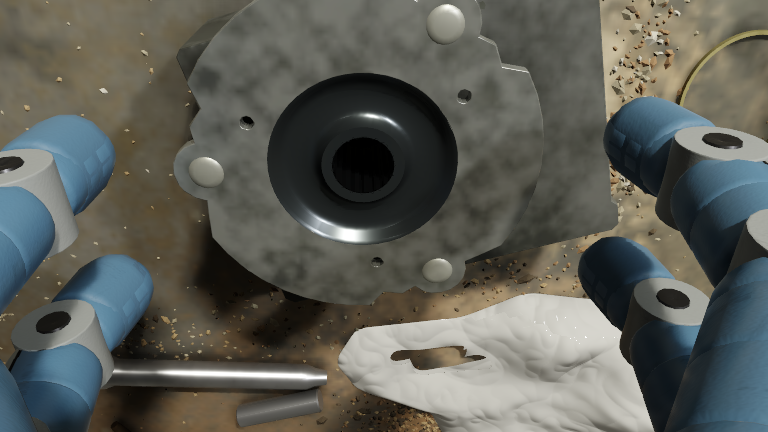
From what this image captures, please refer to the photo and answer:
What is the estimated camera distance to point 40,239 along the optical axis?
0.094 m

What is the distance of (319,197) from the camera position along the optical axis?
0.538 feet

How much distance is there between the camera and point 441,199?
0.531ft

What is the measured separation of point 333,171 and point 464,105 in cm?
4.0

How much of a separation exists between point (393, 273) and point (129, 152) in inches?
4.92

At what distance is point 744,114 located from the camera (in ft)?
0.751

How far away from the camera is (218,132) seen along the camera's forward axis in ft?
0.484

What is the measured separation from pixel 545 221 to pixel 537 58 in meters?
0.061

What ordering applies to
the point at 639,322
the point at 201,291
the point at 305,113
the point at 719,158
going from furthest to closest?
the point at 201,291, the point at 305,113, the point at 639,322, the point at 719,158

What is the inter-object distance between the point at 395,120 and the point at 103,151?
72 mm

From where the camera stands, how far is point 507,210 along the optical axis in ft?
0.539

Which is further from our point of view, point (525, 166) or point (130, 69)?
point (130, 69)

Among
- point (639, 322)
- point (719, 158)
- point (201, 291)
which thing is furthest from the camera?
point (201, 291)

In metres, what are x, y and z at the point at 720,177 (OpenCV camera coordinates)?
(0.055, -0.006, 0.092)

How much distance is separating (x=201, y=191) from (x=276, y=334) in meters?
0.140

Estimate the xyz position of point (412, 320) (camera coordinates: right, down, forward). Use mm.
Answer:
(14, 52, 279)

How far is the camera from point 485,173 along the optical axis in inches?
6.20

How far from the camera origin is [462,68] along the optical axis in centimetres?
14.1

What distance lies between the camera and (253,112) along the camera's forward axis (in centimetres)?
14.5

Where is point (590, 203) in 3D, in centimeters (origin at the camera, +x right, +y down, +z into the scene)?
(7.4, -0.4, 20.1)

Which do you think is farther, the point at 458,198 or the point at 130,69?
the point at 130,69

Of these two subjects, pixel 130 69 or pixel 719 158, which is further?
pixel 130 69

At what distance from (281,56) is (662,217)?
93 millimetres
